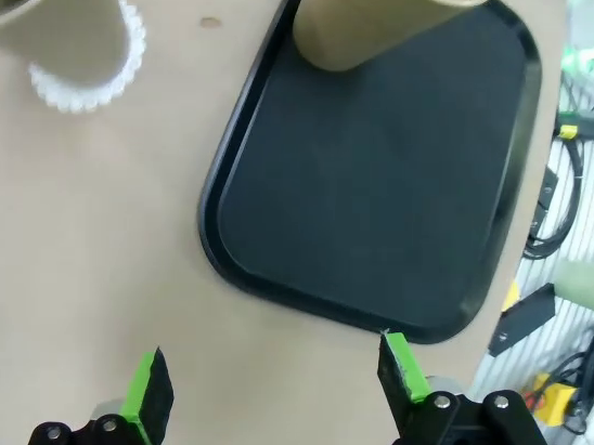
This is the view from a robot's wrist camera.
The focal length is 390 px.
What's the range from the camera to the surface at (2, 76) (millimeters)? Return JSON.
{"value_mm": 232}
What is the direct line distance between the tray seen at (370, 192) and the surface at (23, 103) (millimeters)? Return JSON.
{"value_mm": 284}
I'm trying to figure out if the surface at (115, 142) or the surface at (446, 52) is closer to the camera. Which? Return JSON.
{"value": "surface at (115, 142)"}
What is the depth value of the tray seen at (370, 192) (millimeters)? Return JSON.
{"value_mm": 309}
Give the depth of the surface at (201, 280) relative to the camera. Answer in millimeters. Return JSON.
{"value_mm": 285}
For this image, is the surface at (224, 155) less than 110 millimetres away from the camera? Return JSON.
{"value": false}
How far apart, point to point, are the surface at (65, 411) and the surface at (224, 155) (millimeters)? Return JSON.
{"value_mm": 254}
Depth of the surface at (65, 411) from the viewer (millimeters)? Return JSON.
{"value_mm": 265}
